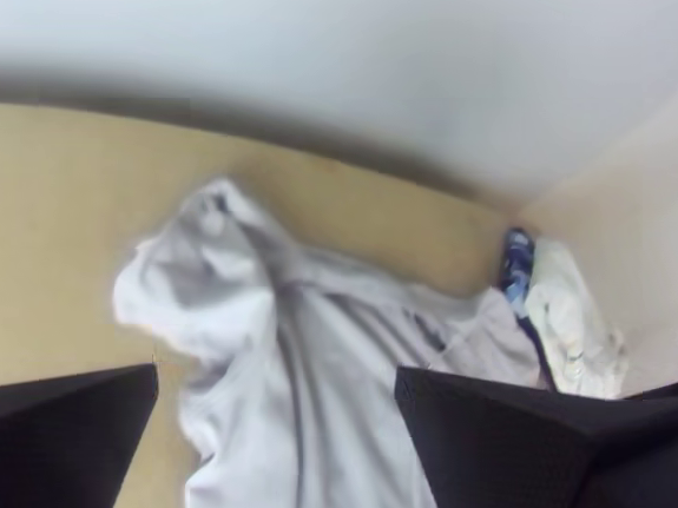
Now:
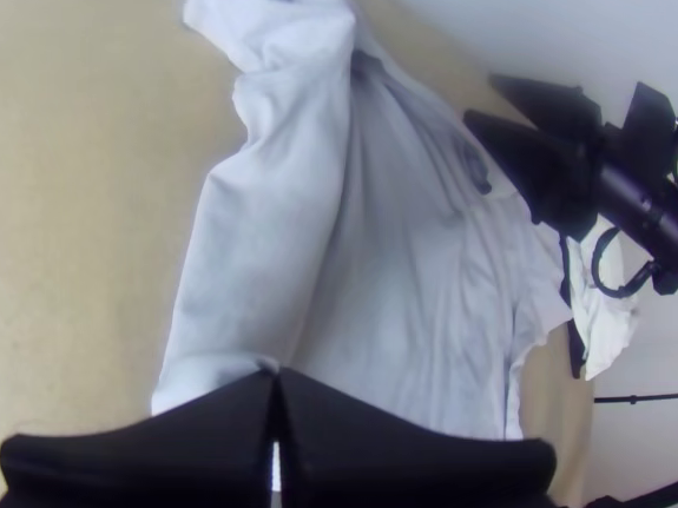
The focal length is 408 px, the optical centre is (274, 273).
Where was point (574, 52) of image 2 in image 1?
[508, 110]
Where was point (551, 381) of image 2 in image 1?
hidden
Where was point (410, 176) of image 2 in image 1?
[364, 378]
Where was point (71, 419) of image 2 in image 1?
out of view
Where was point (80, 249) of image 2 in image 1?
out of view
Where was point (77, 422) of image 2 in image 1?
out of view
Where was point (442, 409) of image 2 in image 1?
out of view
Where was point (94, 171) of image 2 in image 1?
out of view
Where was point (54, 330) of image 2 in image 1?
out of view
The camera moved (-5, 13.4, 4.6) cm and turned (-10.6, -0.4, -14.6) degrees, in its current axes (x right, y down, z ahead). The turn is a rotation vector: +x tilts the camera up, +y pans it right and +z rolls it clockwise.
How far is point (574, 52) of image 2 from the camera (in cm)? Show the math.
In image 1: (508, 110)
Lens distortion: too large to triangulate
Depth ≈ 56.6 cm
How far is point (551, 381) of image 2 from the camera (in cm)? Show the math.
In image 1: hidden, so can't triangulate
Depth ≈ 46.8 cm
